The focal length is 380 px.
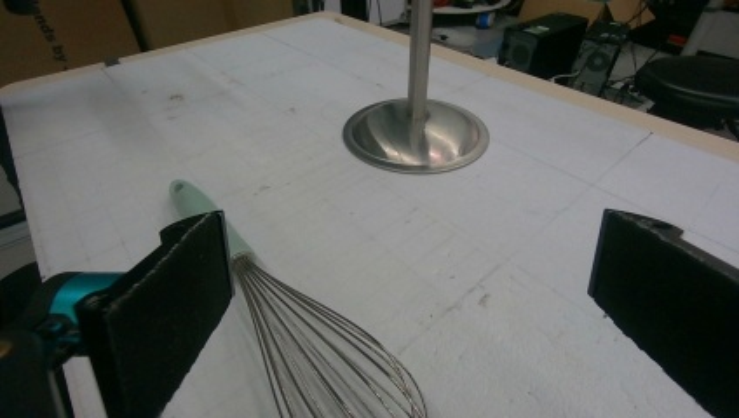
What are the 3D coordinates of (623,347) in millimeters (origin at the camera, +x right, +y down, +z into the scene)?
(142, 78, 210)

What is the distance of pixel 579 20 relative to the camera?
163.8 centimetres

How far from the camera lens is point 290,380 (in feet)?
0.661

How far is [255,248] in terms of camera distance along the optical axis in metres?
0.274

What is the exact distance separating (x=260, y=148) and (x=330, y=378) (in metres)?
0.245

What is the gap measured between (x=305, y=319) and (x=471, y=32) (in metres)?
2.865

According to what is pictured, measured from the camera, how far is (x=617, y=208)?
0.297 m

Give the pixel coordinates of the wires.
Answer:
(305,347)

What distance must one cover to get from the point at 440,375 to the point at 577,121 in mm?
328

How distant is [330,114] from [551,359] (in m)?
0.325

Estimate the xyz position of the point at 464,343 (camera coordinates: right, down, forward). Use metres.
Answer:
(0.054, 0.077, 0.215)

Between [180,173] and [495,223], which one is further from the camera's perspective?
[180,173]

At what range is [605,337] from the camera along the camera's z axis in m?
0.215

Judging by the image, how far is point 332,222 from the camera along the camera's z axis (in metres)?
0.293

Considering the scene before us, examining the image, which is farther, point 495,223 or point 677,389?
point 495,223

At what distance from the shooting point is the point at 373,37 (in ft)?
2.056

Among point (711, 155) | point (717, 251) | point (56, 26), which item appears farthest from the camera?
point (56, 26)

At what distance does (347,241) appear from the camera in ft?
0.911
